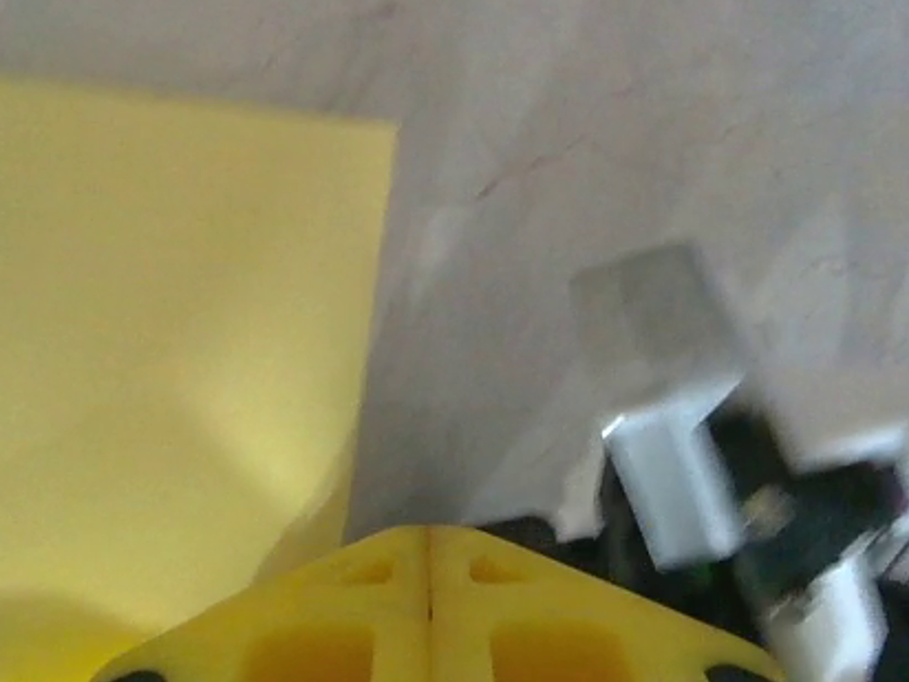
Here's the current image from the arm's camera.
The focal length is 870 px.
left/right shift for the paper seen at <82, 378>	60 millimetres to the left
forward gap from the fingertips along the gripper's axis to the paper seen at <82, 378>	58 millimetres
